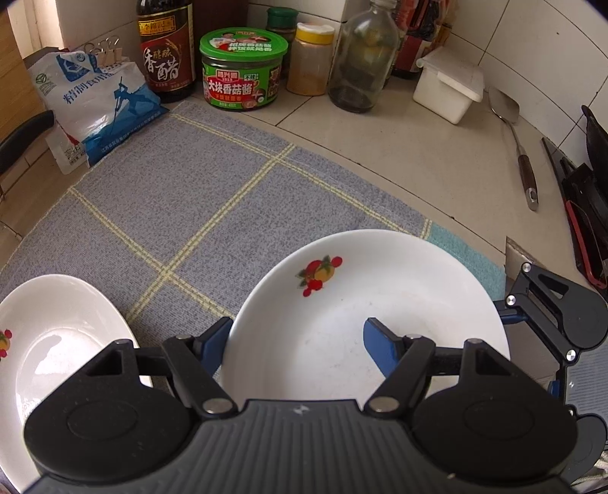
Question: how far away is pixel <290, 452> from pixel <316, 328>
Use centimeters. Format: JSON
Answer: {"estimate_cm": 11.3}

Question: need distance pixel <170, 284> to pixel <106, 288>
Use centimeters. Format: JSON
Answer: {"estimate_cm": 5.4}

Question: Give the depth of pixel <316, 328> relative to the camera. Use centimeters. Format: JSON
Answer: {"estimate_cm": 15.8}

